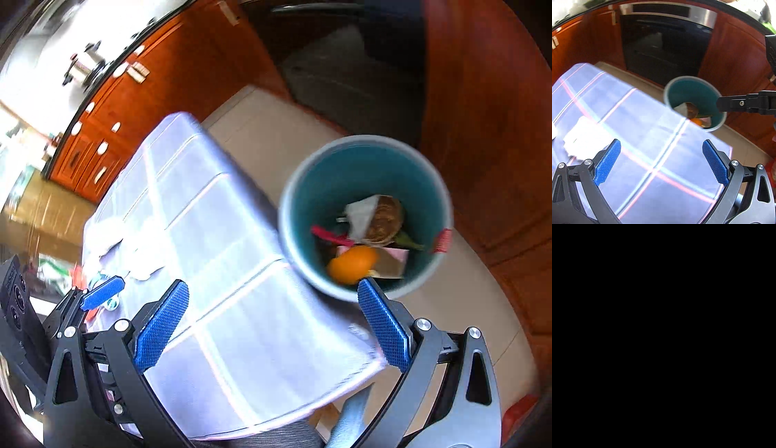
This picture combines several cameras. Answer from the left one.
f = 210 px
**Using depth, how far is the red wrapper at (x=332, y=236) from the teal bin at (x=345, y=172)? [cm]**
11.4cm

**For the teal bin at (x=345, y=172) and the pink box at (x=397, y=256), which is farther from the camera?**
The teal bin

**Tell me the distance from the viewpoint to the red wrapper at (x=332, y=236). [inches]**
14.5in

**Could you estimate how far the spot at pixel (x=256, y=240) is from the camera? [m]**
0.235m

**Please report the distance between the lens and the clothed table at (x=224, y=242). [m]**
0.254m

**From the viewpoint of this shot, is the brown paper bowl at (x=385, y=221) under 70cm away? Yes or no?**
Yes

